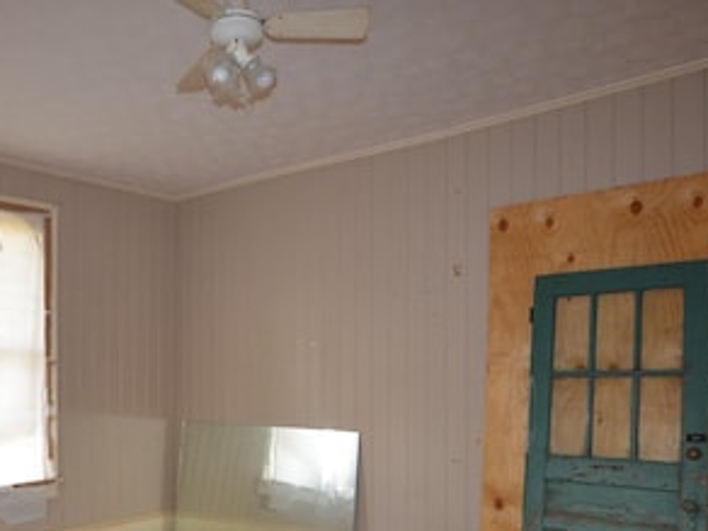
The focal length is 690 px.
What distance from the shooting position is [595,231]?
383cm

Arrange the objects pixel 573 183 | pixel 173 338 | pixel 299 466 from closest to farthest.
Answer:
pixel 573 183 < pixel 299 466 < pixel 173 338

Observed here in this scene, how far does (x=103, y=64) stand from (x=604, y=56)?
2.29m

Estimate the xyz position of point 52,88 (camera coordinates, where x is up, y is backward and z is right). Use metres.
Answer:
(0.89, -3.39, -1.53)

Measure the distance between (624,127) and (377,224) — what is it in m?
1.46

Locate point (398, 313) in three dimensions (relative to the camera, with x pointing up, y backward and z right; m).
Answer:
(-0.32, -4.48, 0.25)

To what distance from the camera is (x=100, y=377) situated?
493 cm

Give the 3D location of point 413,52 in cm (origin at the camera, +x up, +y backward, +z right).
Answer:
(92, -333, 22)

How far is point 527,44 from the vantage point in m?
3.38

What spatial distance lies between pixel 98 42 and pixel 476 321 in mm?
2518

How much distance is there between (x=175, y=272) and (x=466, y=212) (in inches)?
100

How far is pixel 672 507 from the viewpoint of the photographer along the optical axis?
335cm

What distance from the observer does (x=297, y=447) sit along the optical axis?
4.78m

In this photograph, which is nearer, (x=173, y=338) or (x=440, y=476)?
(x=440, y=476)

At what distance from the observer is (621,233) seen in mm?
3762

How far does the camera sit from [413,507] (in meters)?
4.23

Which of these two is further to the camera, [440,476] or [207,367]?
[207,367]

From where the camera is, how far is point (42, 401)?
4.46 m

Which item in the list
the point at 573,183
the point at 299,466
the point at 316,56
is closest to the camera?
the point at 316,56

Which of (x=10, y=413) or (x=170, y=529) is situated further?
(x=170, y=529)

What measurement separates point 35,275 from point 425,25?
9.99 feet

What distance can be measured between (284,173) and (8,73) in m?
2.26

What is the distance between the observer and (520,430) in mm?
3842
